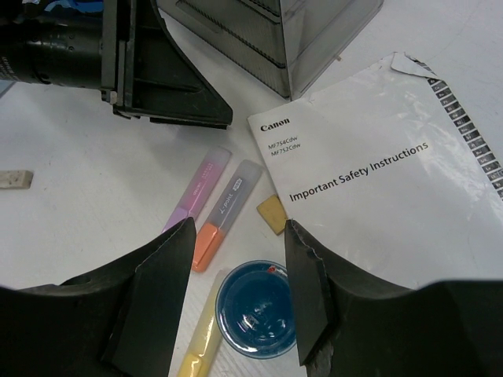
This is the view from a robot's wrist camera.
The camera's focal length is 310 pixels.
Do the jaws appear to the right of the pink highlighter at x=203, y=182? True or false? True.
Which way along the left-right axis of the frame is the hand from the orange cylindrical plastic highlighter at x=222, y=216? Right.
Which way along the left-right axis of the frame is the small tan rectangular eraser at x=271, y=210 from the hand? Right.
